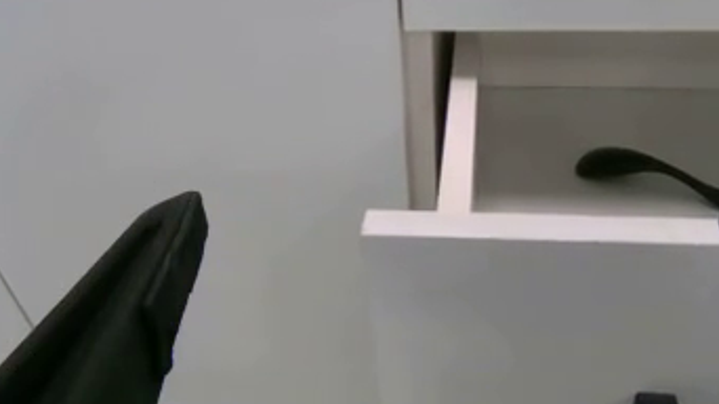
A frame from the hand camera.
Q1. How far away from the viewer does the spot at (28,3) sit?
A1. about 49.1 cm

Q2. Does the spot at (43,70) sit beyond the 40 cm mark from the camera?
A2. yep

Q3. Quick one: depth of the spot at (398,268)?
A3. about 31.0 cm

